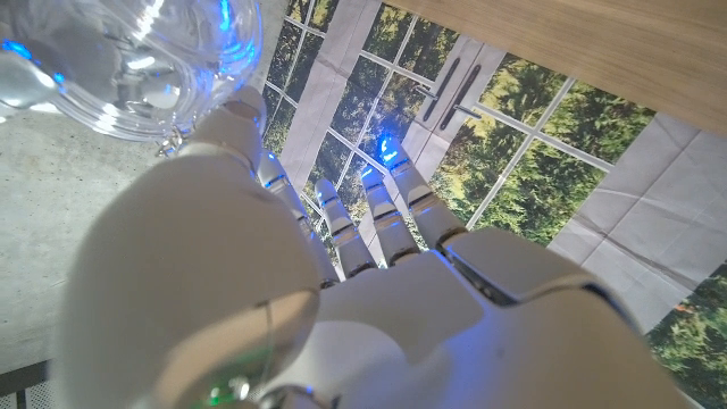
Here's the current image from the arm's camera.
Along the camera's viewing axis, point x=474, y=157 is 48.9 cm out.
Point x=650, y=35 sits 25.5 cm from the camera.
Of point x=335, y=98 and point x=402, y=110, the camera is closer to point x=402, y=110.
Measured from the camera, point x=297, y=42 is 79.7 cm away.
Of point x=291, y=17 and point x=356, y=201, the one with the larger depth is point x=291, y=17.
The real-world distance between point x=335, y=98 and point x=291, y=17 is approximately 34.7 cm.
